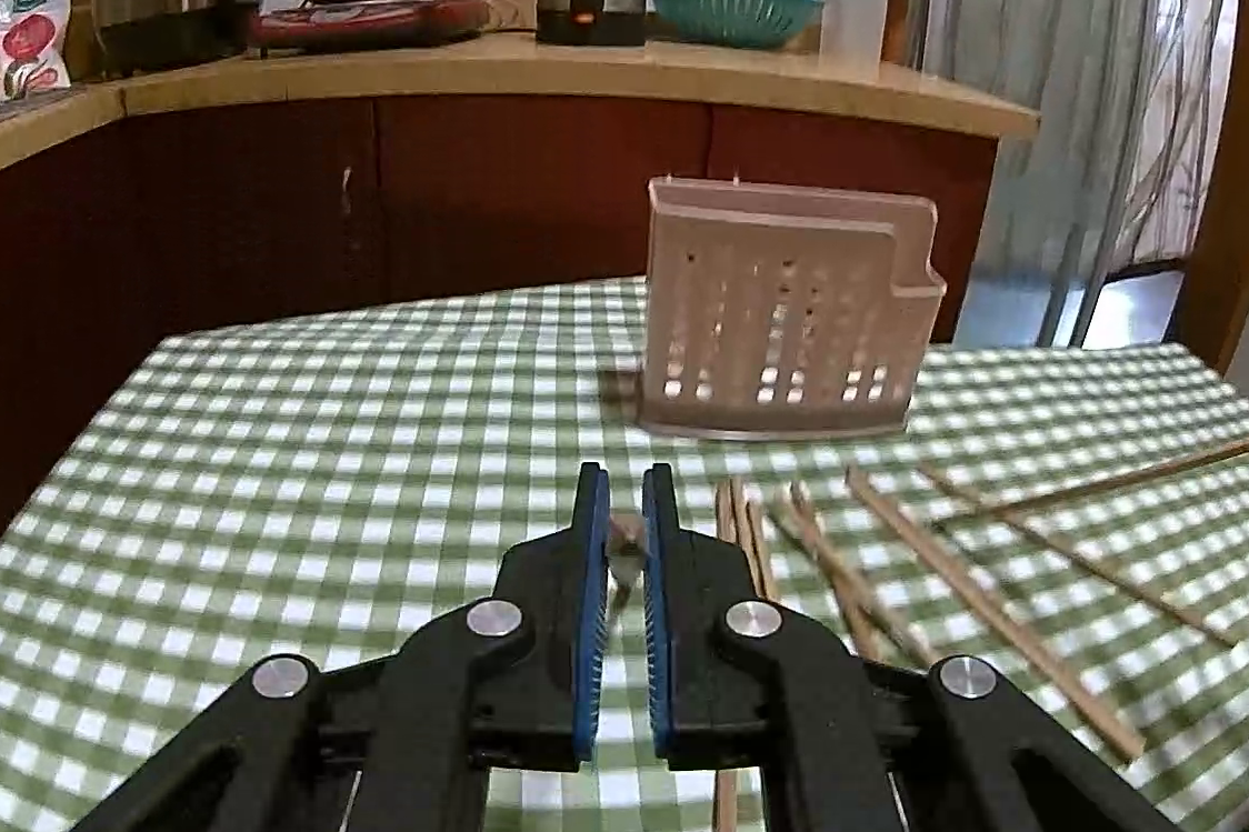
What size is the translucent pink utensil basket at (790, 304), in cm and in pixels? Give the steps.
Real span: about 15.6 cm
Edges: (787, 435), (799, 188)
Apparent span = sqrt((799 - 787)^2 + (435 - 188)^2) = 247 px
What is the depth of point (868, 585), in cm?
31.2
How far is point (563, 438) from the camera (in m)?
0.416
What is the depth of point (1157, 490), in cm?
36.6
